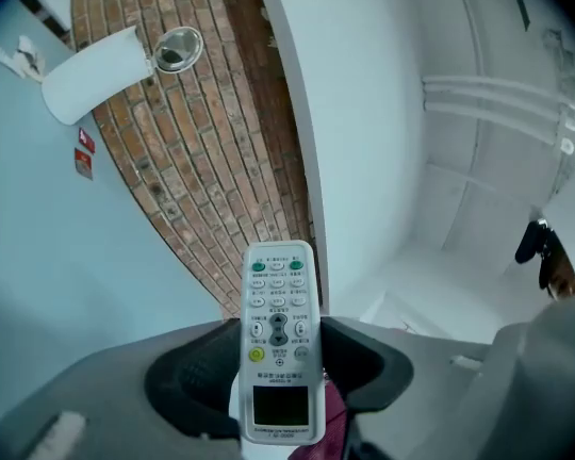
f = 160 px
3D distance between pixel (290,284) and the white remote control at (279,340) (mm) = 32
pixel (206,257)–pixel (138,194) distance (mm) = 366
closer to camera (the white remote control at (279,340) vs pixel (206,257)) = white remote control at (279,340)
distance camera to pixel (290,284) (mm) = 92
pixel (138,194) camera depth (mm) = 408
pixel (224,108)-to-pixel (339,228) depth gap (mm) = 428
